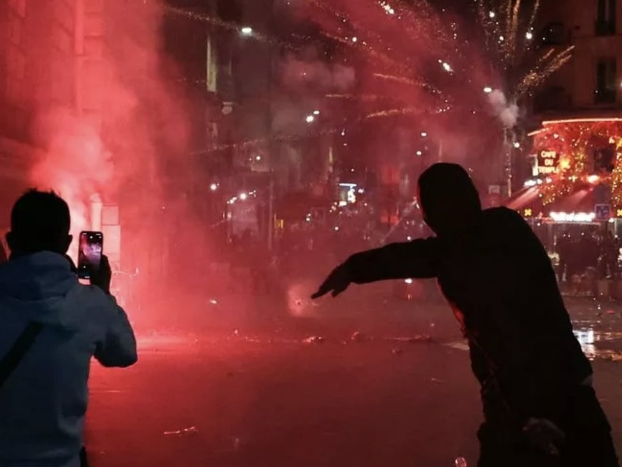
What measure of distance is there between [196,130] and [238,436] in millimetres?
30052

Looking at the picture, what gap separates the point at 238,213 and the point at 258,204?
1.77m

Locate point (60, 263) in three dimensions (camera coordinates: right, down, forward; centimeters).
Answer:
(-77, 9, 302)

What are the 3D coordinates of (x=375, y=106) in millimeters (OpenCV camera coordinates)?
(3419, -6713, 51750)

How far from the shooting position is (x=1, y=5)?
12641mm

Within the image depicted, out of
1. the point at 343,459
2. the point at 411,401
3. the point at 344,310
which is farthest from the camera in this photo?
the point at 344,310

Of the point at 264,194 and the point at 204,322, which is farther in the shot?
the point at 264,194

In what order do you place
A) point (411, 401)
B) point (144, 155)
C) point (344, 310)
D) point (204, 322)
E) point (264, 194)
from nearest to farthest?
point (411, 401) → point (204, 322) → point (344, 310) → point (144, 155) → point (264, 194)

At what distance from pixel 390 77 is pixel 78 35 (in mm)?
16820

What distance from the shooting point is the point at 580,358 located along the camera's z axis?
3414 millimetres

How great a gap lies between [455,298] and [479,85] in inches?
1540

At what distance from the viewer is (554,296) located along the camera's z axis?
3.42m

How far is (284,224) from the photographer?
4784cm

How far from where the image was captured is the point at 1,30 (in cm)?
1270

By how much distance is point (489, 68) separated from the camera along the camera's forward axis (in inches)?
1570

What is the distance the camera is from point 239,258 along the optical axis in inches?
1214

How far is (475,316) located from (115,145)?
1988cm

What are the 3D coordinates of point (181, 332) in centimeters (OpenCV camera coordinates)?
(-222, 169, 1670)

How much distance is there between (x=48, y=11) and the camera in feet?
49.8

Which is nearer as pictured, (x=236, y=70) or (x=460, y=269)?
(x=460, y=269)

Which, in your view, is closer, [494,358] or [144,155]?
[494,358]

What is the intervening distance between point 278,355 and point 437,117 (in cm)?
3982

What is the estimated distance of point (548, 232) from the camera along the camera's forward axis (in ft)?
131
